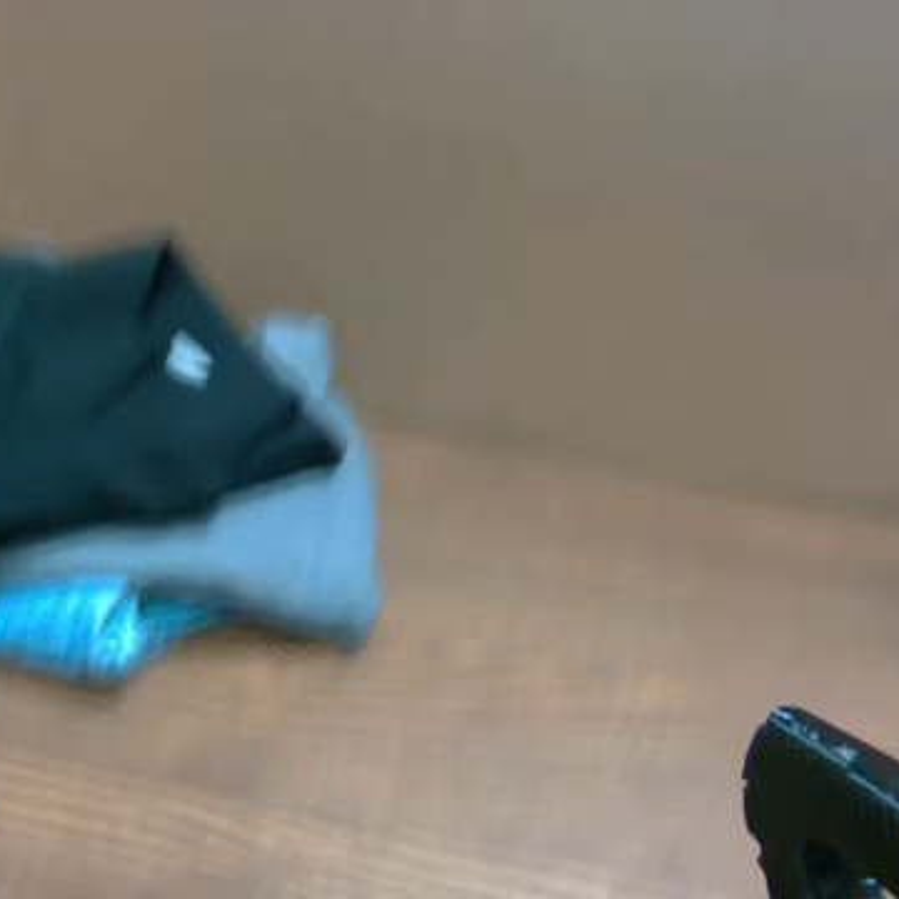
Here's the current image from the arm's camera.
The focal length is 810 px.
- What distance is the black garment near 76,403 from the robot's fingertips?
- The fingertips are 0.305 m from the black garment.
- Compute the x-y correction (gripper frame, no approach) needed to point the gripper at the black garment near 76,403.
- You'd move 0.132 m to the left and 0.069 m down.
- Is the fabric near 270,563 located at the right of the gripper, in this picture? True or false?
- false
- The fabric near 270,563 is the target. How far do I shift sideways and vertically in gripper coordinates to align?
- The sideways and vertical offset from the gripper's axis to the fabric near 270,563 is 0.044 m to the left and 0.133 m down.
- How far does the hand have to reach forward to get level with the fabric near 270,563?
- Approx. 0.234 m.
